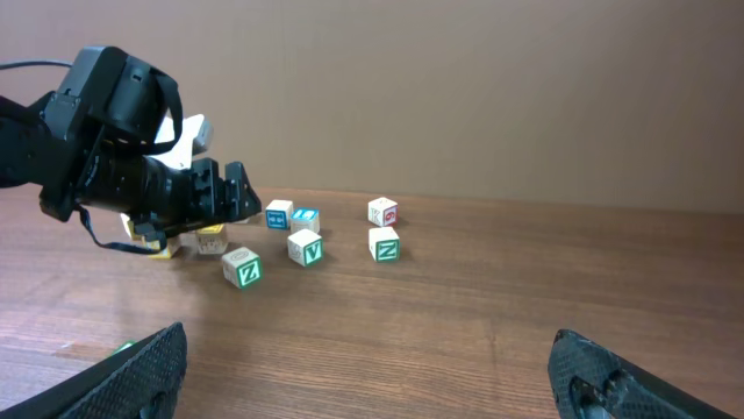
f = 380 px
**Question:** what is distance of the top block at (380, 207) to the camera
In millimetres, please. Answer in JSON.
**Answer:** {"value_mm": 527}

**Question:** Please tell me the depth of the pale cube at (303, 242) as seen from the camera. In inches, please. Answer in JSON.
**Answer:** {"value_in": 17.4}

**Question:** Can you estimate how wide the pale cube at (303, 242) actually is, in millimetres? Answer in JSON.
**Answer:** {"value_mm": 40}

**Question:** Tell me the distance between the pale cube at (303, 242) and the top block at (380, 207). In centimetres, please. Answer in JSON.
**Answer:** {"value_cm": 13.2}

